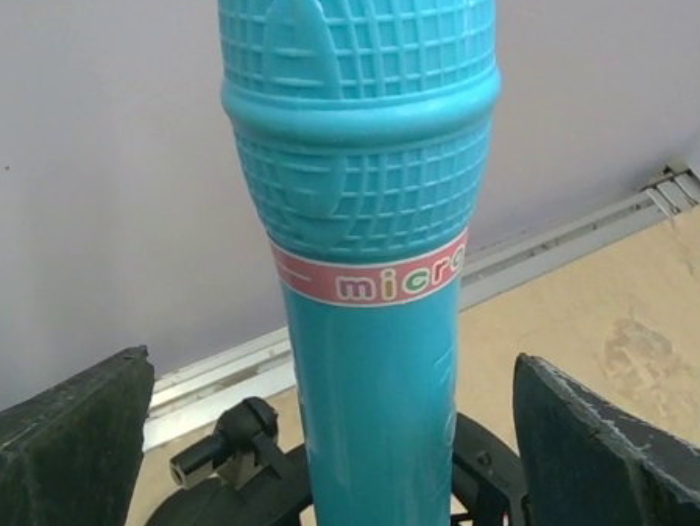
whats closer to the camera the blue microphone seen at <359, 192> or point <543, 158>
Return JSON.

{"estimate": "blue microphone seen at <359, 192>"}

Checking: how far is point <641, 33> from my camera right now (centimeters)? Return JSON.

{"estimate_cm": 48.4}

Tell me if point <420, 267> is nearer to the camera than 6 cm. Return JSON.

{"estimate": false}

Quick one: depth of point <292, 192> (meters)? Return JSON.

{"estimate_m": 0.100}

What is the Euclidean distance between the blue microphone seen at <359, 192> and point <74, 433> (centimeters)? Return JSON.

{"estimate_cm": 6.0}

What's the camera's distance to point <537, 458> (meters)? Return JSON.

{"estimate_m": 0.128}

